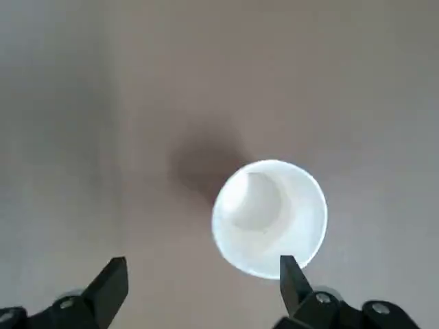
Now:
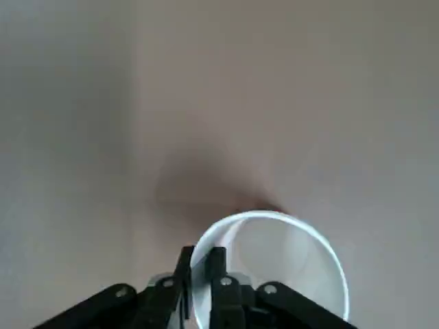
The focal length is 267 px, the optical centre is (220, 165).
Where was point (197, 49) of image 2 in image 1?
[180, 64]
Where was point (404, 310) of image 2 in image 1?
[378, 271]
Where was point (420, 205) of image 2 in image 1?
[384, 181]
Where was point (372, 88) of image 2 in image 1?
[333, 84]
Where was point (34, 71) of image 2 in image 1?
[46, 97]
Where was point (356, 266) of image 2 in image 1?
[334, 238]
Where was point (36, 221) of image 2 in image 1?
[58, 223]
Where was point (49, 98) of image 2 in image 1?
[59, 118]
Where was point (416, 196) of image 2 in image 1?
[379, 173]
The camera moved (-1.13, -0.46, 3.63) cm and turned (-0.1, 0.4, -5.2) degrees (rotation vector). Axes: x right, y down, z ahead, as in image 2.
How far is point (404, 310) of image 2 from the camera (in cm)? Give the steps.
In image 1: (378, 271)
Lens distortion: small
Without the rotation = (378, 271) rotated by (0.1, -0.4, 5.2) degrees = (365, 284)
Shift in x = 365 - 404 = -39 px
Pixels from centre = 365 - 220 = 145 px
Depth = (focal length · move right - pixels from centre · move ahead) / shift = (267 · (-1.13) - 145 · 3.63) / (-39) = (-301.71 - 526.35) / (-39) = -828.06 / (-39) = 21.2 cm
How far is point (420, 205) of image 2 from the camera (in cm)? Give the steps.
In image 1: (384, 181)
Lens distortion: small
Without the rotation = (384, 181) rotated by (0.1, -0.4, 5.2) degrees = (379, 195)
Shift in x = 379 - 420 = -41 px
Pixels from centre = 379 - 220 = 159 px
Depth = (focal length · move right - pixels from centre · move ahead) / shift = (267 · (-1.13) - 159 · 3.63) / (-41) = (-301.71 - 577.17) / (-41) = -878.88 / (-41) = 21.4 cm
